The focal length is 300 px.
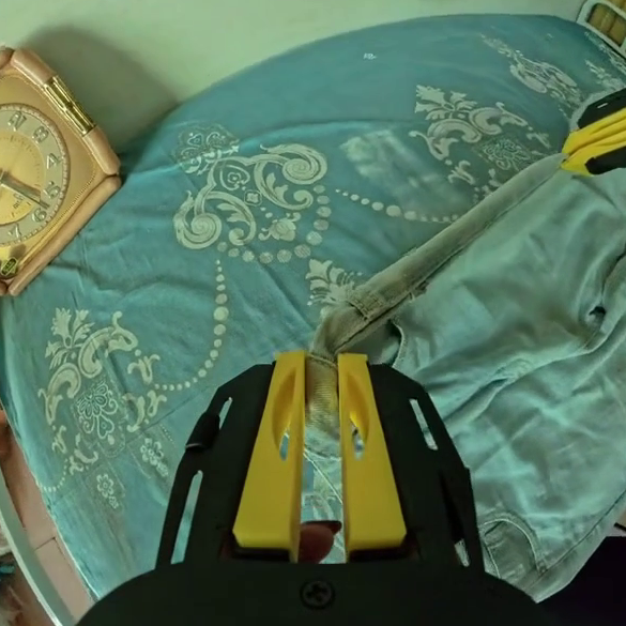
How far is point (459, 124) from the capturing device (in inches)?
16.87

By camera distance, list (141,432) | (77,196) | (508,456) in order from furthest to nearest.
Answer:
1. (77,196)
2. (141,432)
3. (508,456)

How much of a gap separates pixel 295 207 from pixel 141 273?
9.66 inches

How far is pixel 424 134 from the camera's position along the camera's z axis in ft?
1.397

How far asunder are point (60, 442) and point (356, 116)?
720 millimetres

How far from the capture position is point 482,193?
386 millimetres

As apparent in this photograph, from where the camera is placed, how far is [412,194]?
396 mm

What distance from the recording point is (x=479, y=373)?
0.962ft

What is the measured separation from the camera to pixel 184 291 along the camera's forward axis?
0.396 metres

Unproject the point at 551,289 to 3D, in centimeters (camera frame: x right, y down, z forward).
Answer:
(30.4, -4.4, 31.7)

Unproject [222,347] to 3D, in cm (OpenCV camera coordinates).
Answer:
(-11.4, 4.0, 36.7)

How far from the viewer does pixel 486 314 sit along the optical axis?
314 mm

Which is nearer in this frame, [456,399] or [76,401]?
[456,399]

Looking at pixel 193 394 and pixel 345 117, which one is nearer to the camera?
pixel 193 394

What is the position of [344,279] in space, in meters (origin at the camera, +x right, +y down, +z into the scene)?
(0.038, -0.042, 0.373)

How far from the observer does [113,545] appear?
0.304 meters

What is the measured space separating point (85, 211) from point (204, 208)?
0.250m

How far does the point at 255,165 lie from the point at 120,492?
525 mm

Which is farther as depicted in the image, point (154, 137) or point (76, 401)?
point (154, 137)

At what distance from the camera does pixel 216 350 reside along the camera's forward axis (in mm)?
367

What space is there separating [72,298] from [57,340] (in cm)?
7.8

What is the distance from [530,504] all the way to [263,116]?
0.692 metres

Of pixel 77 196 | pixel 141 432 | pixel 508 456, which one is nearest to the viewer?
pixel 508 456
